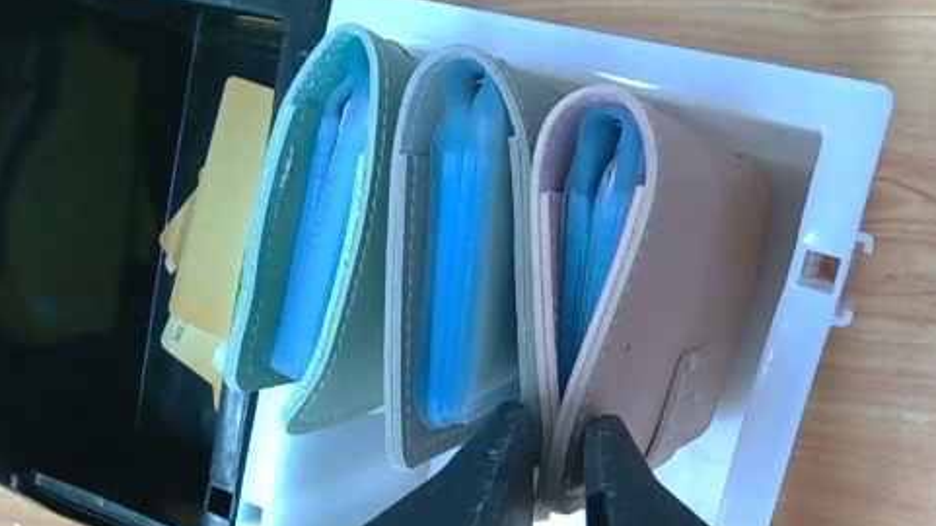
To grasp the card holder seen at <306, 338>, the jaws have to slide left.
